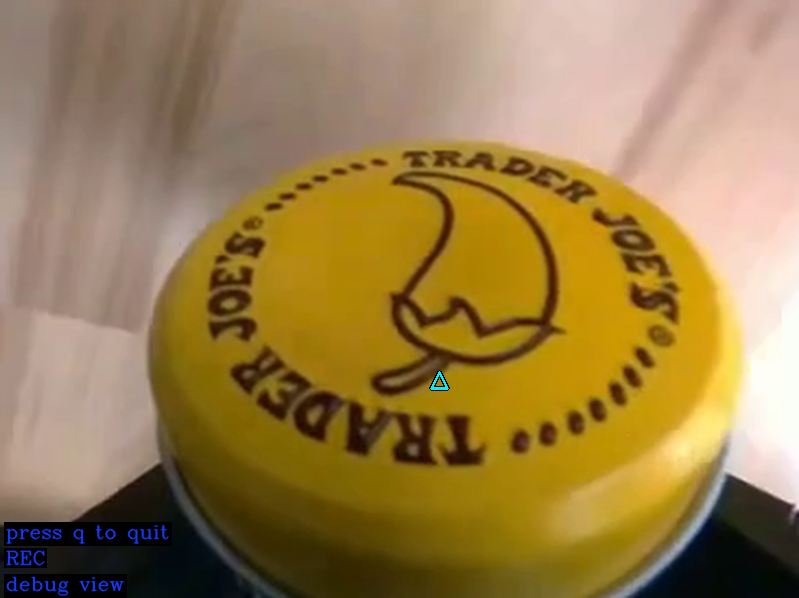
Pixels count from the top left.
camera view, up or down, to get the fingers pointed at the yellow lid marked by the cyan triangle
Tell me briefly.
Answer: Direction: up.
